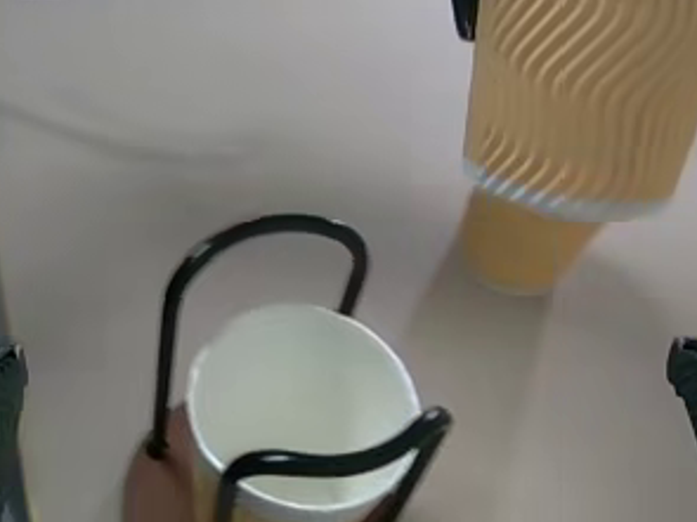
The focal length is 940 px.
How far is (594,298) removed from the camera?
487 millimetres

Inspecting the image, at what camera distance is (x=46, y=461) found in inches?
14.35

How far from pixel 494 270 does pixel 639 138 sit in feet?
0.70

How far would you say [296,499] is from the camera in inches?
11.11

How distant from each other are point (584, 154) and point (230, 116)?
28.9cm

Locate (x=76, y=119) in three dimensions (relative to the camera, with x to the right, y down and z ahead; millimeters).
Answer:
(-144, -75, 481)

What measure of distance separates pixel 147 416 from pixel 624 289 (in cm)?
25.6

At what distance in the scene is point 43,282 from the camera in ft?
1.36

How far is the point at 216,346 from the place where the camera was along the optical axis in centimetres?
28.8

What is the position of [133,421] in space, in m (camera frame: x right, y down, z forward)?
(-0.090, 0.067, 0.384)

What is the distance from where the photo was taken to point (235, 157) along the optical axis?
1.609ft

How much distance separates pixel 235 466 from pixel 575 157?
0.12m

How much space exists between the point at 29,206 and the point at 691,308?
0.34 meters

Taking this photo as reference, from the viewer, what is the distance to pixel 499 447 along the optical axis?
41.9cm

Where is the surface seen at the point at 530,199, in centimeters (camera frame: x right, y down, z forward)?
(4.9, -1.7, 26.3)

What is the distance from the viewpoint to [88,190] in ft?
1.49

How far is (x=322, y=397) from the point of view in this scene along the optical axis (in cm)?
30.2
